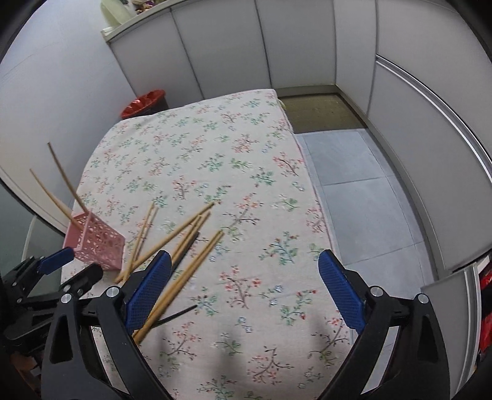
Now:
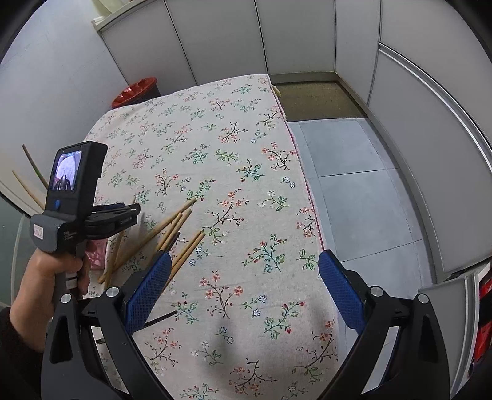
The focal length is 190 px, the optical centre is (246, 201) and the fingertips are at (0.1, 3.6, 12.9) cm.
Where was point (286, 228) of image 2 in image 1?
[297, 226]
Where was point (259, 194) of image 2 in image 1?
[272, 197]
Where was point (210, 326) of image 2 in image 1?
[230, 317]
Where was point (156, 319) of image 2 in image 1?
[175, 314]
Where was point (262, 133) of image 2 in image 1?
[272, 143]
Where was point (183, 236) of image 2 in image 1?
[202, 235]
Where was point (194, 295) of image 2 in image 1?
[214, 289]
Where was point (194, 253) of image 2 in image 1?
[214, 250]
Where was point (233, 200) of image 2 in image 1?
[248, 202]
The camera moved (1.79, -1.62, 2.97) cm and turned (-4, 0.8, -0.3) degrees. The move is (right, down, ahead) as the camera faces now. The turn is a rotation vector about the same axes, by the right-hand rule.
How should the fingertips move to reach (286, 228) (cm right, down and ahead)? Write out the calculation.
Same point in image 1: (297, 226)
Lens distortion: small
Corrected for the turn = (297, 226) rotated by (4, -0.8, 0.3) degrees = (294, 213)
Disparity in y = 213 − 228 = -15 px
Pixels from centre = 213 − 201 = 12 px
Depth = (focal length × move down − pixels from centre × move ahead) / disparity = (190 × (-1.62) − 12 × 2.97) / (-15) = (-307.8 − 35.64) / (-15) = -343.44 / (-15) = 22.9 cm
Right of the camera ≈ 4.9 cm
Down from the camera ≈ 3.4 cm
From the fingertips = (right, down, depth) − fingertips = (4.9, 3.4, 22.9) − (0.1, 3.6, 12.9) = (4.8, -0.2, 10.0) cm
Would the fingertips close on that exact spot? no
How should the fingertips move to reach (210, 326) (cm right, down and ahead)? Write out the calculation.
Same point in image 1: (230, 317)
Lens distortion: too large to triangulate
Depth by eye ≈ 18.4 cm
Right of the camera ≈ -4.2 cm
Down from the camera ≈ 14.7 cm
From the fingertips = (right, down, depth) − fingertips = (-4.2, 14.7, 18.4) − (0.1, 3.6, 12.9) = (-4.3, 11.1, 5.5) cm
Would the fingertips close on that exact spot? no
